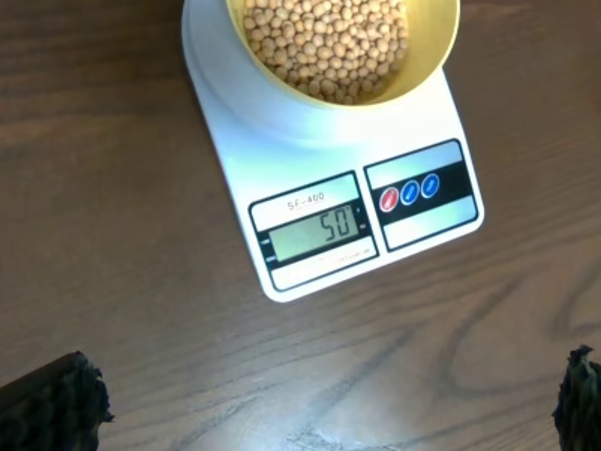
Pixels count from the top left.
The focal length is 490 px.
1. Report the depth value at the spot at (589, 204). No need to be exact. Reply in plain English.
The distance from the camera to the spot at (589, 204) is 0.34 m.
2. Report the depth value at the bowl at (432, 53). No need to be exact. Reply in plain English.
The distance from the camera to the bowl at (432, 53) is 0.25 m.
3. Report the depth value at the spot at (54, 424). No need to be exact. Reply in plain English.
The distance from the camera to the spot at (54, 424) is 0.09 m.
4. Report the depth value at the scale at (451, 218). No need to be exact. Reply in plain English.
The distance from the camera to the scale at (451, 218) is 0.31 m.
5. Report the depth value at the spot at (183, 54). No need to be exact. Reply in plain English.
The distance from the camera to the spot at (183, 54) is 0.30 m.
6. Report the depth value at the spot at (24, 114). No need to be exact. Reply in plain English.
The distance from the camera to the spot at (24, 114) is 0.29 m.
